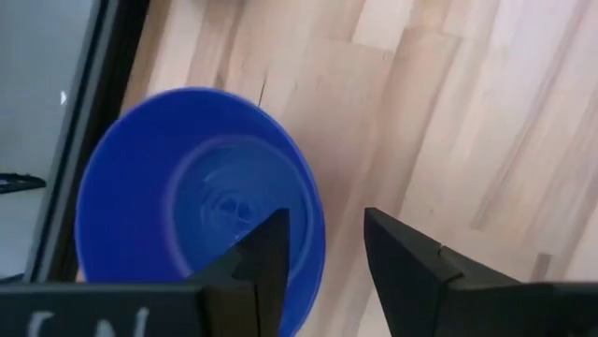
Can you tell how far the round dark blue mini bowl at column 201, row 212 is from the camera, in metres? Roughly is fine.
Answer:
roughly 0.16 m
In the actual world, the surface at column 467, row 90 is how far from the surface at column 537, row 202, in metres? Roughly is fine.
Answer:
roughly 0.06 m
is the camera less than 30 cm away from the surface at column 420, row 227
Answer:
yes
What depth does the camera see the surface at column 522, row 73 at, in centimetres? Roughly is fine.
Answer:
roughly 13 cm
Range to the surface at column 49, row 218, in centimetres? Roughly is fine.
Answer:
roughly 18 cm
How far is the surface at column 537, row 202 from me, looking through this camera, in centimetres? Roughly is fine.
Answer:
roughly 12 cm
